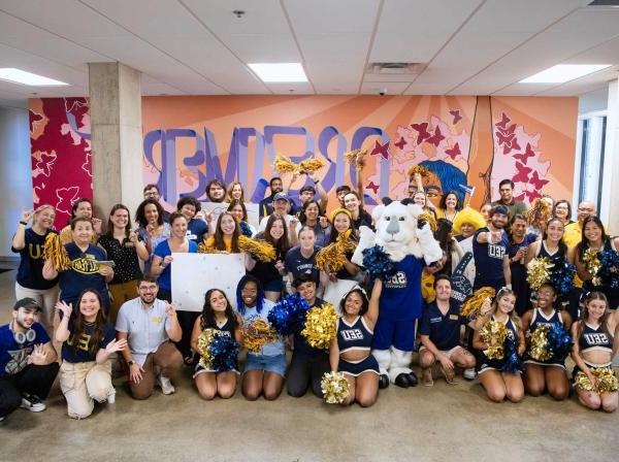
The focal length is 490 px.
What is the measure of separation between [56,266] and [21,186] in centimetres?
657

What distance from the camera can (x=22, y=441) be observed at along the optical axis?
313cm

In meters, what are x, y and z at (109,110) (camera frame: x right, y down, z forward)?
(-2.20, -1.32, 5.38)

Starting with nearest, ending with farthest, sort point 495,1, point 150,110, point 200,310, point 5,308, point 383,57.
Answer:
1. point 495,1
2. point 200,310
3. point 383,57
4. point 5,308
5. point 150,110

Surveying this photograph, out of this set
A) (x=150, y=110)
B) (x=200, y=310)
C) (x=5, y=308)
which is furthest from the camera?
(x=150, y=110)

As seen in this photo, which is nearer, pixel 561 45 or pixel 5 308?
pixel 561 45

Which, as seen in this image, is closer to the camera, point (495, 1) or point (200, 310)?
point (495, 1)

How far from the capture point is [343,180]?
7836mm

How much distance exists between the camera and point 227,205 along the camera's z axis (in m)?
5.56

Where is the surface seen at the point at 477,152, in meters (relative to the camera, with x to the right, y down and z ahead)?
(2.64, -1.24, 7.70)

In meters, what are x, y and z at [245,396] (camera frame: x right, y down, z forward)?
(-0.49, 1.27, 3.74)

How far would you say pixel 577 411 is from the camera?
3.57 meters

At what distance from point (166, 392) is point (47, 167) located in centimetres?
613

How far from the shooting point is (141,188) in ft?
19.1

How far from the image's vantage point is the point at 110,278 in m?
4.14

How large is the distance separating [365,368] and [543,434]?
1.28 metres

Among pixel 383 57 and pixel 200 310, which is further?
pixel 383 57

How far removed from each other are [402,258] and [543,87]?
4.33 meters

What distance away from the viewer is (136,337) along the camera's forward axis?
385cm

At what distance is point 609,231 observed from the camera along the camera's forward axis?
610 cm

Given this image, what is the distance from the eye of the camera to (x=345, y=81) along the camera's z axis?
21.2 ft

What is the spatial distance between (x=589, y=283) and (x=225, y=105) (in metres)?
5.73

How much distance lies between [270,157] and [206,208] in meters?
2.52
